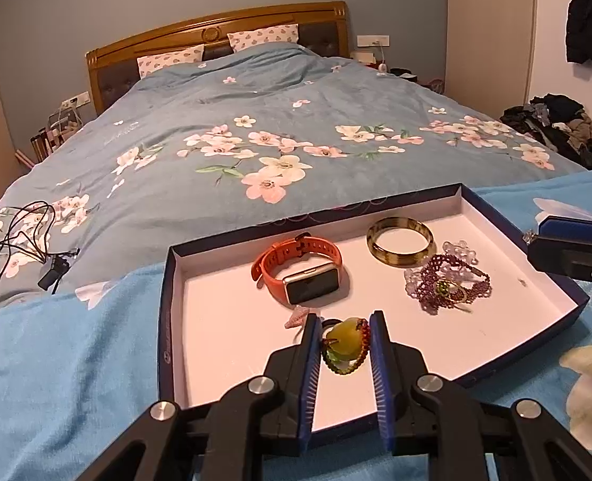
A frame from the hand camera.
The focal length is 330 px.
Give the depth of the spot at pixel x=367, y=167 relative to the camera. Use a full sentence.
The camera's distance to the spot at pixel x=367, y=167 comes out to 57.2cm.
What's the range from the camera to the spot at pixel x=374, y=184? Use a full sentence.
The estimated depth of the spot at pixel x=374, y=184 from the camera is 51.5cm.
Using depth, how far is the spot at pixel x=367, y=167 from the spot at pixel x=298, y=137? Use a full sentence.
The real-world distance between the spot at pixel x=367, y=167 and the spot at pixel x=298, y=137 is approximately 27.1cm.
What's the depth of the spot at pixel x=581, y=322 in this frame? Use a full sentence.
In this image, the depth of the spot at pixel x=581, y=322 is roughly 18.3cm.
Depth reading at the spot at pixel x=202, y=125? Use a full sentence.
In this image, the depth of the spot at pixel x=202, y=125 is roughly 78.3cm.
